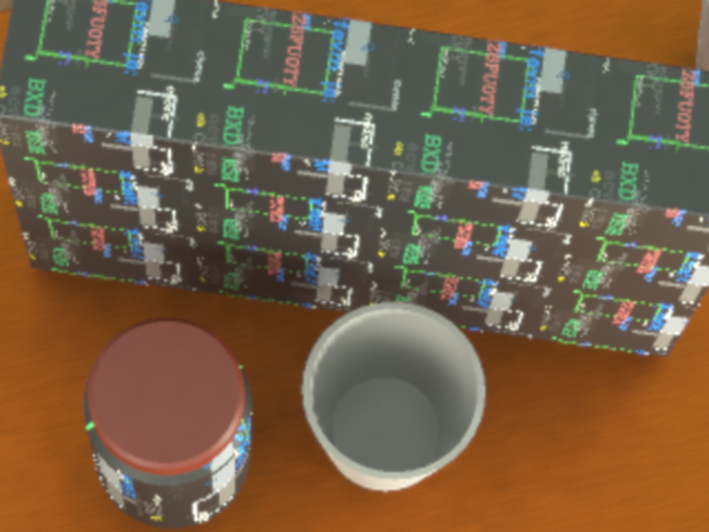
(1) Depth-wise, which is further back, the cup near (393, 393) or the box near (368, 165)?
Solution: My answer is the cup.
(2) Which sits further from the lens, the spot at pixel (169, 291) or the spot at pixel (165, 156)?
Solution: It would be the spot at pixel (169, 291).
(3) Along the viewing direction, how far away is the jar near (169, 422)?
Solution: It's about 108.0 centimetres away.
